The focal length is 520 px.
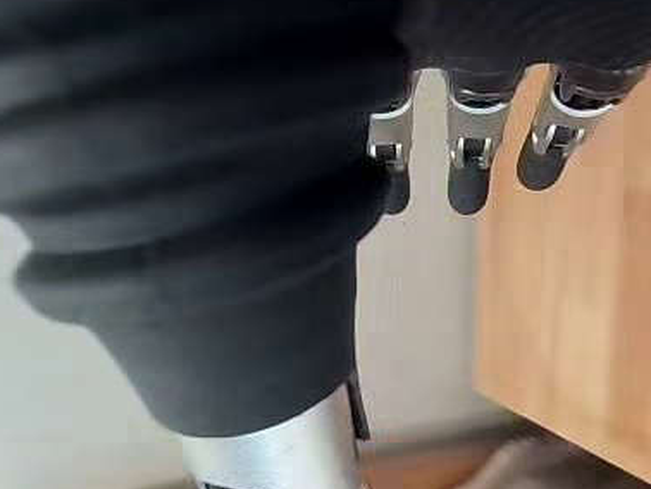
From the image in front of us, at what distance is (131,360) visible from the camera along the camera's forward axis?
72 mm

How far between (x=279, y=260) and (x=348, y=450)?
0.052 metres

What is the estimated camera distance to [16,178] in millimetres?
58

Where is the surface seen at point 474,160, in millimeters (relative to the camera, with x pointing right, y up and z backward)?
(53, 30, -189)

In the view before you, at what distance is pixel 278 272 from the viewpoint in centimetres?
6.4

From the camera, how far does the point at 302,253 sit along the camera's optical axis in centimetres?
6.4

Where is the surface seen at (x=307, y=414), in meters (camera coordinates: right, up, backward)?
(-0.003, -0.027, -0.081)

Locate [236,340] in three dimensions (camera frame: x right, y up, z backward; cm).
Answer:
(-1.1, -1.2, -6.8)

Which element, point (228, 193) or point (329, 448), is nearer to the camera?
point (228, 193)

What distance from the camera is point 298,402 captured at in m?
0.078

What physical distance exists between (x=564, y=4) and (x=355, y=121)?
3.2 centimetres

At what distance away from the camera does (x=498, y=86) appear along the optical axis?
0.428ft

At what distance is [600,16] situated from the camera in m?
0.072

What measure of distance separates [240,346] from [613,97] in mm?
102

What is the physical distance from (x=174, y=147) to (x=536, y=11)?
4.9 cm

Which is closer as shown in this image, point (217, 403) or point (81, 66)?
point (81, 66)

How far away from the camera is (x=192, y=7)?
0.164 ft

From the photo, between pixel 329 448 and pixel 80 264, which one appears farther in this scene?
pixel 329 448

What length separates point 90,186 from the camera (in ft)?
0.187
